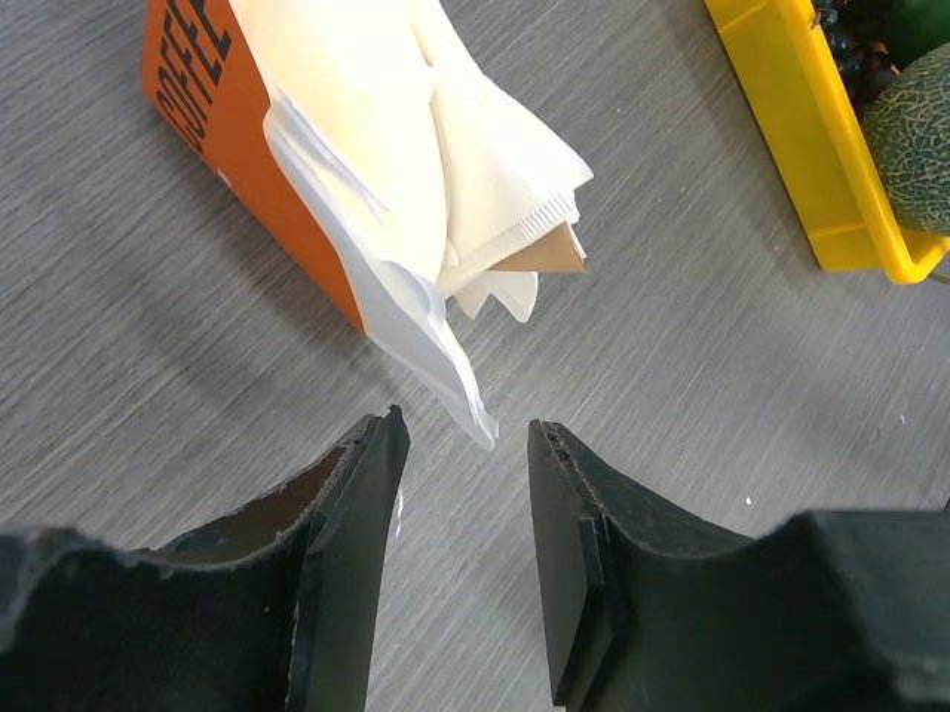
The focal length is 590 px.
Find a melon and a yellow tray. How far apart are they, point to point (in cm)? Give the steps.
Melon: at (906, 126), depth ≈ 32.5 cm
Yellow tray: at (796, 95), depth ≈ 35.0 cm
Gap in the image plane ≈ 5.6 cm
Depth gap = 35.0 - 32.5 = 2.5 cm
Distance = sqrt(gap in the image plane^2 + depth gap^2) = sqrt(5.6^2 + 2.5^2) = 6.1 cm
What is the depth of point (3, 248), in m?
0.21
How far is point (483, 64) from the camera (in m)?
0.30
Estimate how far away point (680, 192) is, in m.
0.36
